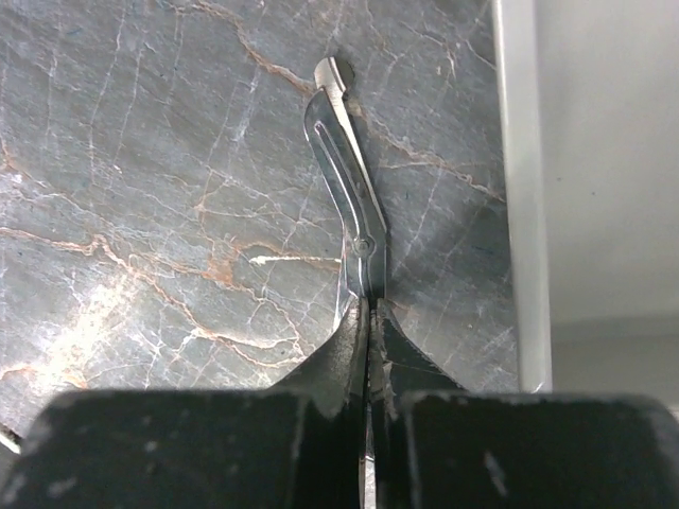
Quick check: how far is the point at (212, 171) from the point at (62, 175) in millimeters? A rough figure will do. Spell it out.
fifty-five millimetres
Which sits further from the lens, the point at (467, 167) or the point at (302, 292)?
the point at (302, 292)
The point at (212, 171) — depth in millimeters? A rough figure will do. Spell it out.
one hundred fifty-three millimetres
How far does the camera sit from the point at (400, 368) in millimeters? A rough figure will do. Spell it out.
eighty-seven millimetres
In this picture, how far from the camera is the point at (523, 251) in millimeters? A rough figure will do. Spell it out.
one hundred seven millimetres
